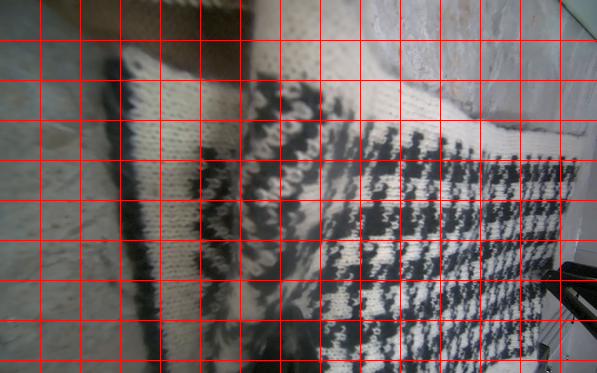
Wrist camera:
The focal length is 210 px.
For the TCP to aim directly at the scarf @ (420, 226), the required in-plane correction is 7 cm right and 2 cm up.
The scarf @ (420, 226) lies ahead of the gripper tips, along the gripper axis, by 4 cm.
